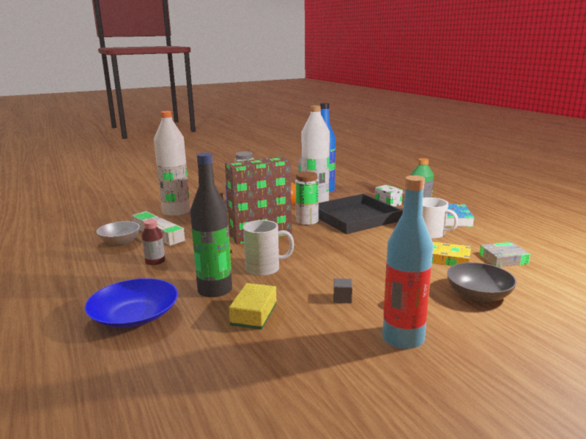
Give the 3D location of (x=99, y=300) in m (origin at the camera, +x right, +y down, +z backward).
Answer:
(-0.391, 0.164, -1.004)

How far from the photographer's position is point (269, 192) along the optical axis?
130.7cm

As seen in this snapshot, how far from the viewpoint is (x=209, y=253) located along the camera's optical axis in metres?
1.017

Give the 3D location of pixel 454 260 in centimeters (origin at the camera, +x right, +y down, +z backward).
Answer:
(38.1, 9.6, -116.8)

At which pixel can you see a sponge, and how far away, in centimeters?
(253, 306), 93.7 centimeters

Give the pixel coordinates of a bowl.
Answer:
[119,230]

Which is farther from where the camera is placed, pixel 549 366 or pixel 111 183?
pixel 111 183

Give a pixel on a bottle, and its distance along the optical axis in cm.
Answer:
(152, 243), 118.5 cm

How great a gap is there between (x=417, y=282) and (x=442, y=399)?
0.185 m

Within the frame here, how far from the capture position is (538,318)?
957 mm

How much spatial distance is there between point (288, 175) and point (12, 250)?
2.464 feet

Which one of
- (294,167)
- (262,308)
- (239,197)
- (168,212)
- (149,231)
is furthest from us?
(294,167)

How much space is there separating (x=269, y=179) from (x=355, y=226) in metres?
0.279

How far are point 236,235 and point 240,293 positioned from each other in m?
0.343

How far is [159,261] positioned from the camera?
1.207 m

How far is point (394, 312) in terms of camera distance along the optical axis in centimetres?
85.7

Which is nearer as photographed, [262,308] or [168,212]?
[262,308]

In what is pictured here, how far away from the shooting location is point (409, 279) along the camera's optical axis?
82.4 cm

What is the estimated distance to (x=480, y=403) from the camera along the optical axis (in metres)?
0.742

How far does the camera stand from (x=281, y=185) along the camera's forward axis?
4.314 feet
